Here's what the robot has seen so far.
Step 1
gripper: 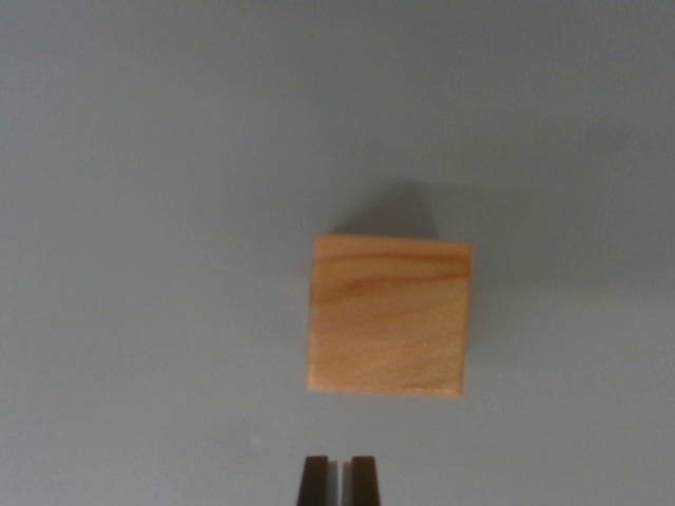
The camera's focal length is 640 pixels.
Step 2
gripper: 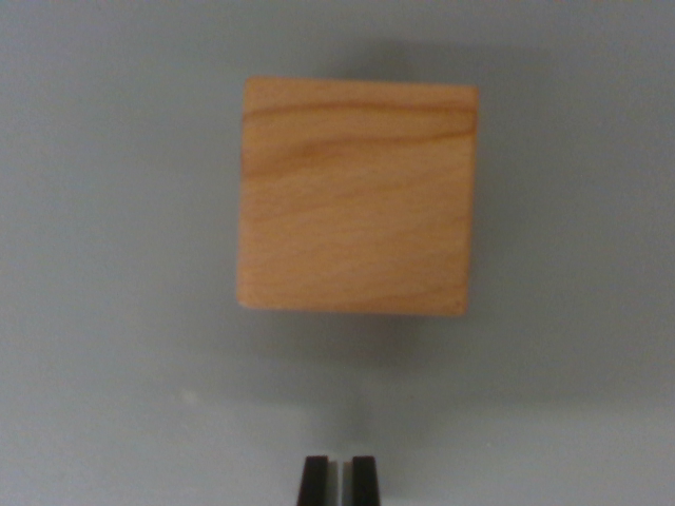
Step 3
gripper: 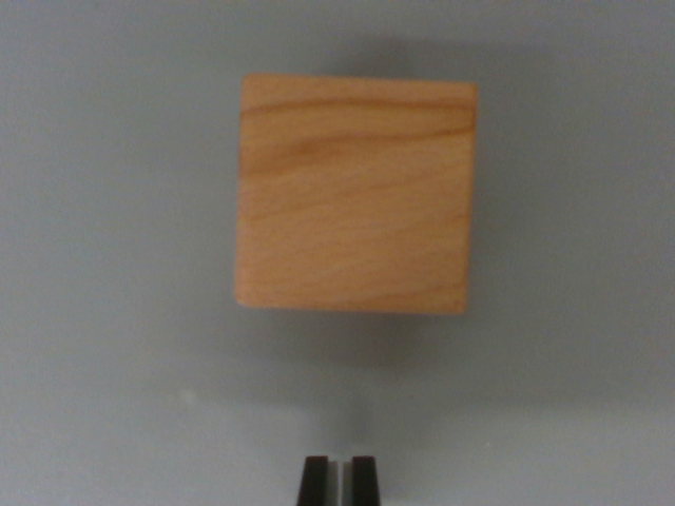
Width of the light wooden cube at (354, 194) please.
~0.044 metres
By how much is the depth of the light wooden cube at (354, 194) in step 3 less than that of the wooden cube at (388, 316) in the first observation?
0.060 metres
